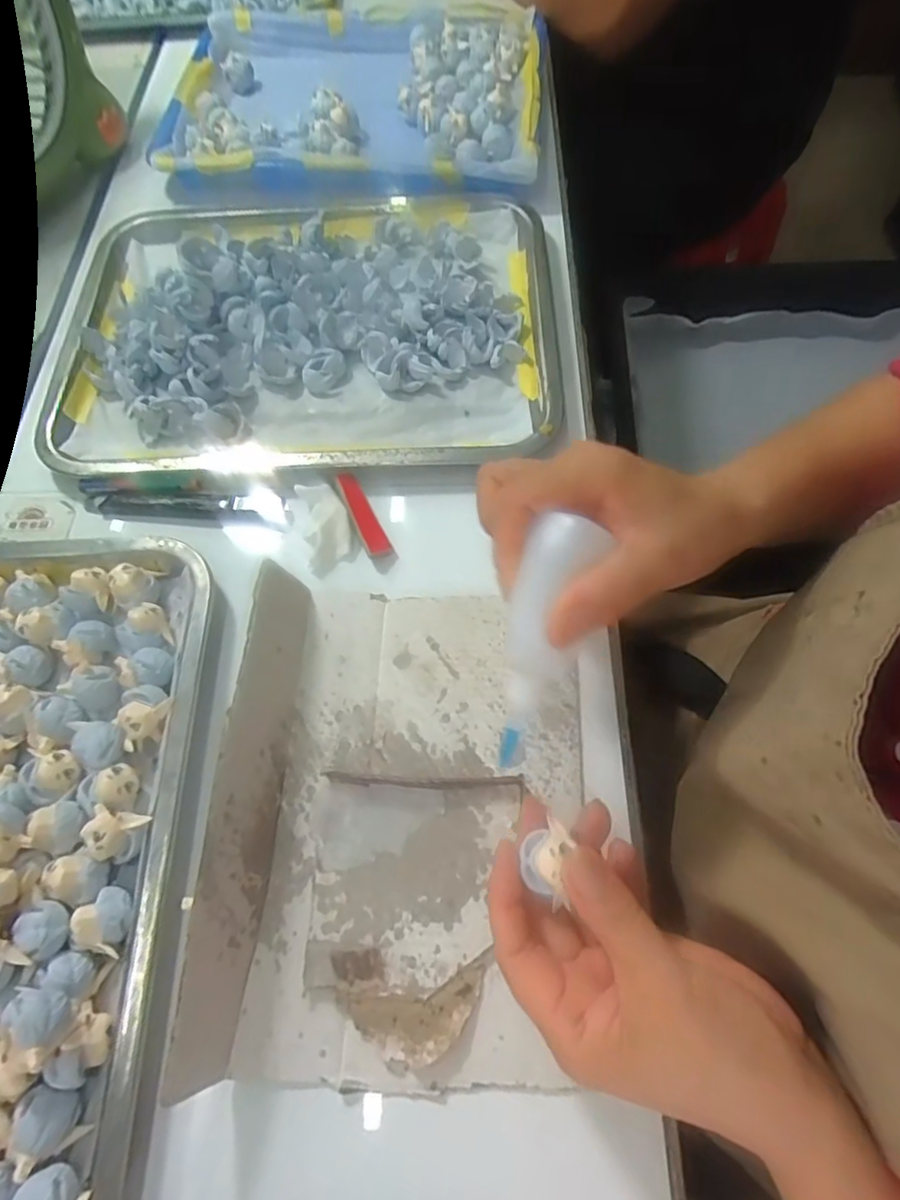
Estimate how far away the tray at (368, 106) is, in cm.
54.7
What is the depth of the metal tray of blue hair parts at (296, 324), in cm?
42.9
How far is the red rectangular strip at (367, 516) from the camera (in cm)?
37.9
